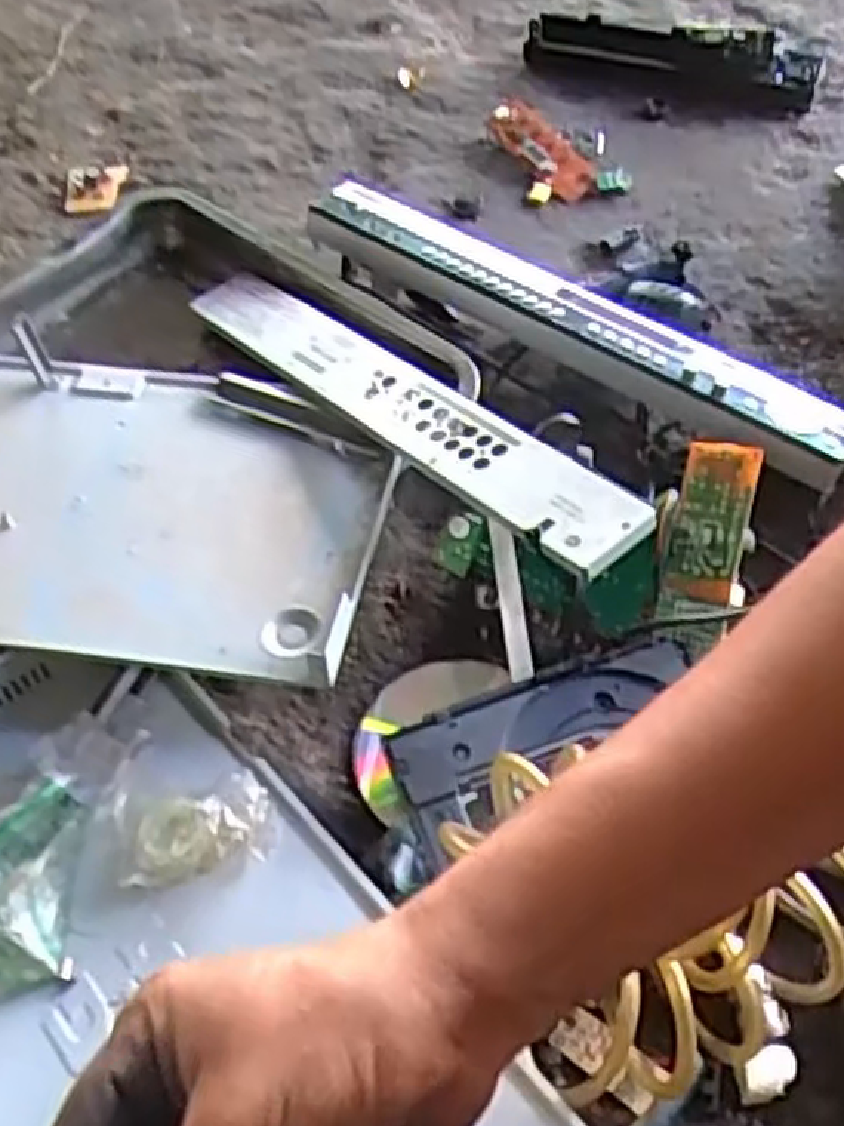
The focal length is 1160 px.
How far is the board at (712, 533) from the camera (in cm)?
67.6
